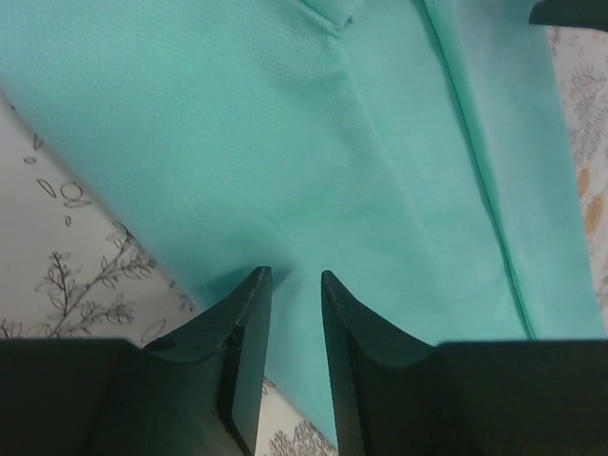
<question>Need depth of the spot at pixel x=478, y=121 from the camera. Use a full sentence.</question>
<answer>From where the picture was taken, the spot at pixel x=478, y=121 is about 201 millimetres away.</answer>
<question>Which one is more distant from the lens: the spot at pixel x=232, y=402 or the spot at pixel x=97, y=116? Use a full sentence.</question>
<answer>Between the spot at pixel x=232, y=402 and the spot at pixel x=97, y=116, the more distant from the lens is the spot at pixel x=97, y=116.</answer>
<question>Work out how far the spot at pixel x=106, y=329 is from the camera's viewpoint. Use a full sentence.</question>
<answer>Looking through the camera, the spot at pixel x=106, y=329 is about 131 millimetres away.</answer>
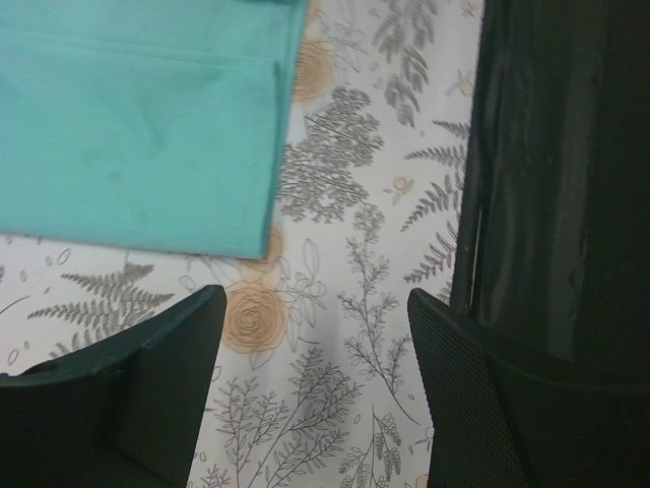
<question>Need depth of the spot at pixel x=208, y=428 from the camera. Use a full sentence.</question>
<answer>From where the picture was taken, the spot at pixel x=208, y=428 is about 219 millimetres away.</answer>
<question>Which one is more distant from the lens: the spot at pixel x=421, y=316 or the spot at pixel x=173, y=448? Use a full sentence.</question>
<answer>Between the spot at pixel x=421, y=316 and the spot at pixel x=173, y=448, the more distant from the lens is the spot at pixel x=421, y=316.</answer>
<question>Work out how far the spot at pixel x=547, y=237 is from the camera's viewpoint. Use a full sentence.</question>
<answer>Looking through the camera, the spot at pixel x=547, y=237 is about 240 millimetres away.</answer>
